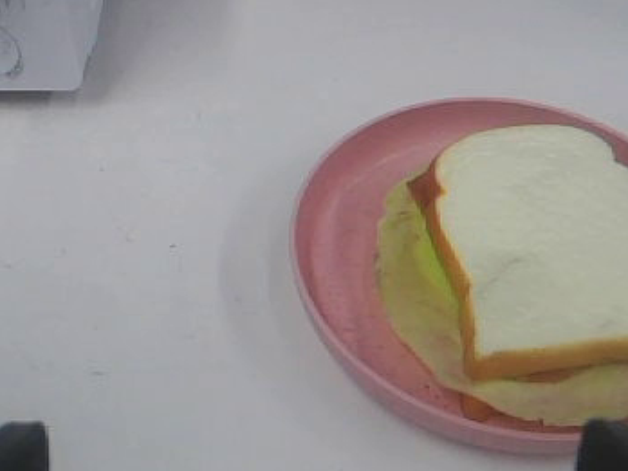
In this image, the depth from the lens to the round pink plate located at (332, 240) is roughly 46 cm.
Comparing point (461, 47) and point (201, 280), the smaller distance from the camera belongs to point (201, 280).
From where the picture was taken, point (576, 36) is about 59 cm away.
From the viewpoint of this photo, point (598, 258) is 40 cm away.
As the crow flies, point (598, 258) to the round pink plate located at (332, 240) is 13 cm.
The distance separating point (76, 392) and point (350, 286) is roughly 14 cm.
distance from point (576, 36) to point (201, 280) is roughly 31 cm
